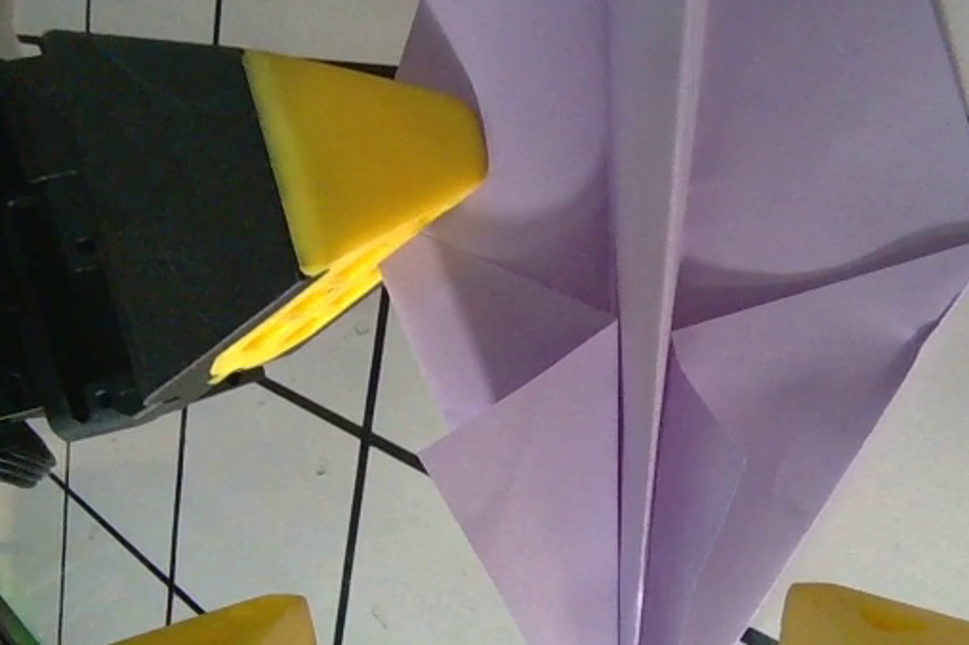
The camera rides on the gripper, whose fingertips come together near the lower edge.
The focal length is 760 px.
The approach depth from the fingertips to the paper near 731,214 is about 7.5 cm.
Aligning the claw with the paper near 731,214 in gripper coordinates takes 3.8 cm to the right and 3.1 cm up.
